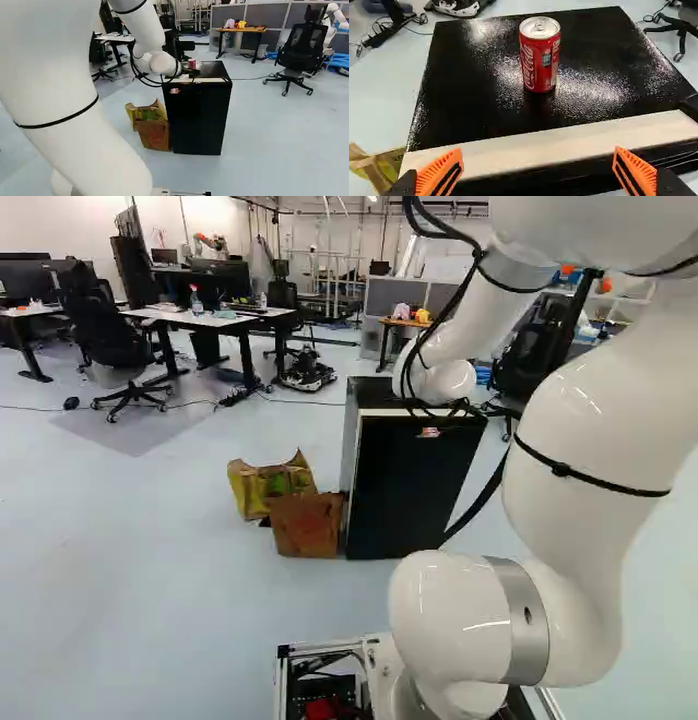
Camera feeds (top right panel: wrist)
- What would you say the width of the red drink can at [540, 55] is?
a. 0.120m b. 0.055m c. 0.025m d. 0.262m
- b. 0.055m
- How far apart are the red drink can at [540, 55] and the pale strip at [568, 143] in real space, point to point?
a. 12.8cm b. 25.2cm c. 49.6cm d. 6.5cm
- a. 12.8cm
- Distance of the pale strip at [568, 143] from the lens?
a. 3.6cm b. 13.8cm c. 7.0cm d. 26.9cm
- d. 26.9cm
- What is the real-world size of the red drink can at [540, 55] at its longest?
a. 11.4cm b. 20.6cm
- a. 11.4cm
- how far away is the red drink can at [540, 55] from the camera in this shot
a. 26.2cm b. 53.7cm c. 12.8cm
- a. 26.2cm
